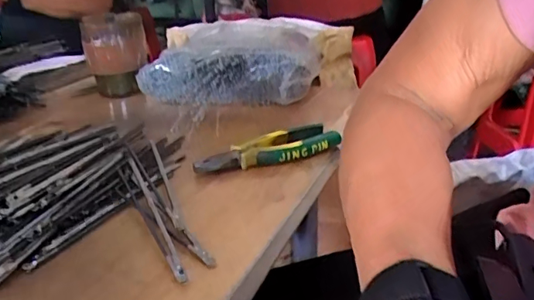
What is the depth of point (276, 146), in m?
0.504
